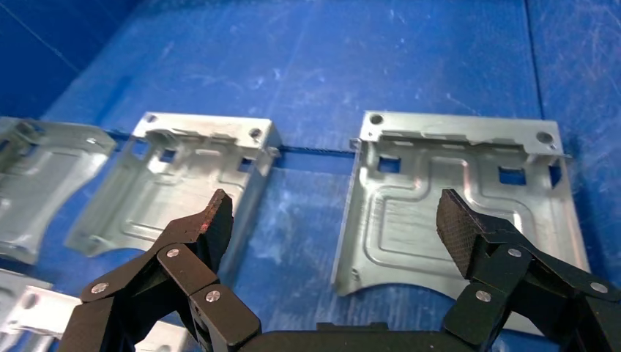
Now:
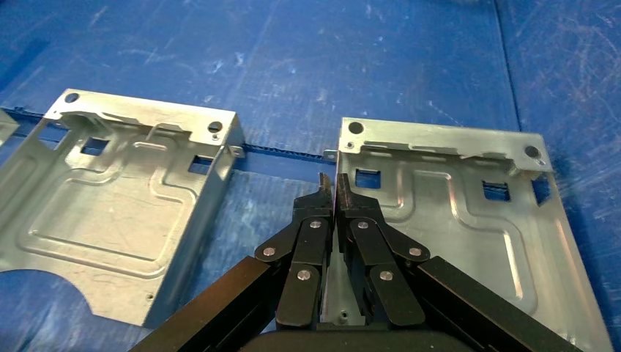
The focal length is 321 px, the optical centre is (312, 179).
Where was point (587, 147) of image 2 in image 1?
[596, 124]
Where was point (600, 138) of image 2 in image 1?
[607, 115]
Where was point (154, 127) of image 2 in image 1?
[210, 137]
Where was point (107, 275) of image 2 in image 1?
hidden
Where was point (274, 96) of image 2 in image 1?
[306, 103]
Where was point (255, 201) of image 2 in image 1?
[290, 192]
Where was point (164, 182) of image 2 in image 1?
[219, 180]
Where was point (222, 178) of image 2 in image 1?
[263, 174]
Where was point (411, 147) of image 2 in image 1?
[423, 134]
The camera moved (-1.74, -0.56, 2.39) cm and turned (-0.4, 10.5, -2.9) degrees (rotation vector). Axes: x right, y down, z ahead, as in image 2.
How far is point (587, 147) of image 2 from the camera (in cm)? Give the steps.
In image 1: (596, 124)
Lens distortion: small
With the camera's turn undone = (596, 124) rotated by (0.4, -10.5, 2.9) degrees = (507, 140)
Parallax in x = 507 - 587 = -80 px
Pixels from centre = 507 - 312 = 195 px
Depth = (focal length · move right - pixels from centre · move ahead) / parallax = (321 · (-1.74) - 195 · 2.39) / (-80) = (-558.54 - 466.05) / (-80) = -1024.59 / (-80) = 12.8 cm
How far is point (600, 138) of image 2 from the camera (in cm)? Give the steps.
In image 1: (607, 115)
Lens distortion: small
With the camera's turn undone = (607, 115) rotated by (0.4, -10.5, 2.9) degrees = (516, 133)
Parallax in x = 516 - 600 = -84 px
Pixels from centre = 516 - 312 = 204 px
Depth = (focal length · move right - pixels from centre · move ahead) / parallax = (321 · (-1.74) - 204 · 2.39) / (-84) = (-558.54 - 487.56) / (-84) = -1046.1 / (-84) = 12.5 cm
